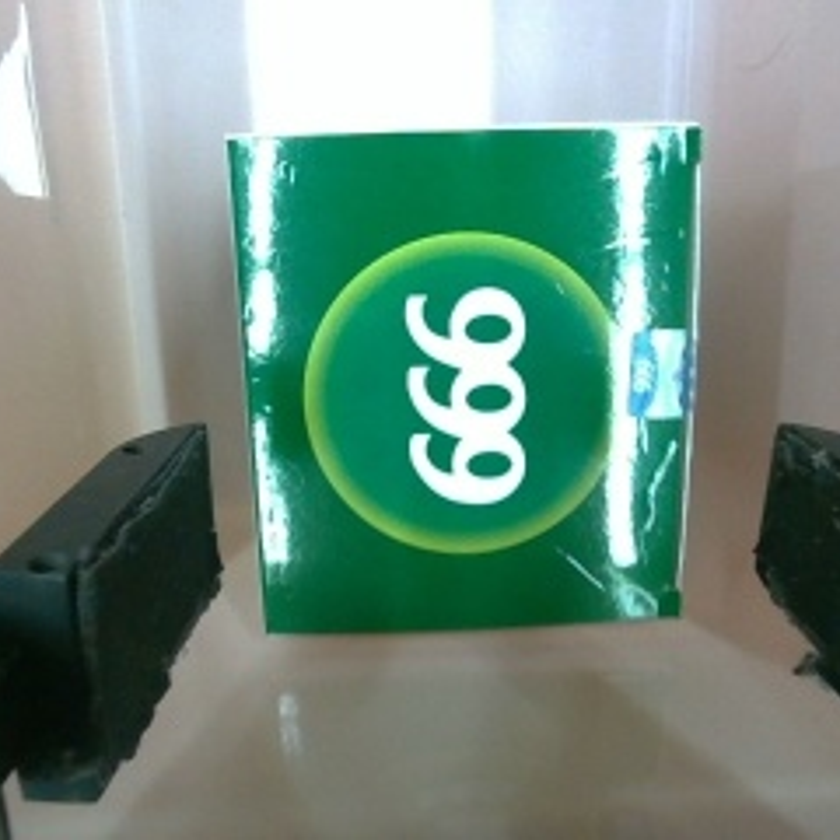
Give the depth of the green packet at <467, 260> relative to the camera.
It's about 12.3 cm away.
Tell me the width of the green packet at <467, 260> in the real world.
7.5 cm wide.
